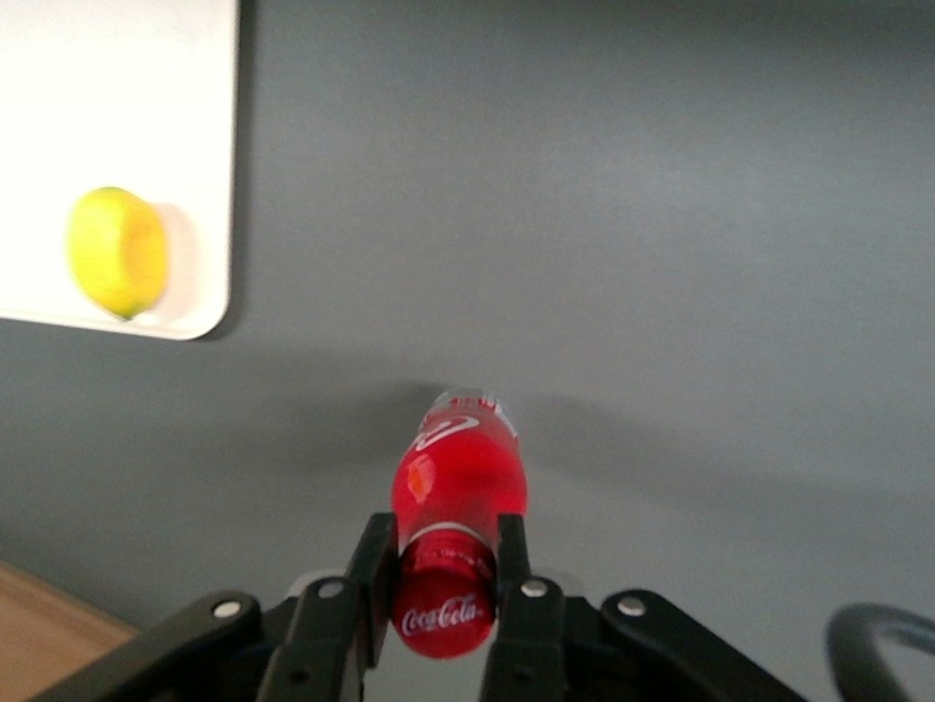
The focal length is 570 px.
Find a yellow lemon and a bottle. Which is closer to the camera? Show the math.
Yellow lemon: pixel (119, 252), depth: about 33.8 cm
Bottle: pixel (459, 478), depth: about 18.2 cm
Depths: 18.2 < 33.8
Closer: bottle
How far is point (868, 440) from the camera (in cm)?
39.1
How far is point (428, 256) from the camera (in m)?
0.380
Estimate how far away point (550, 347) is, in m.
0.388
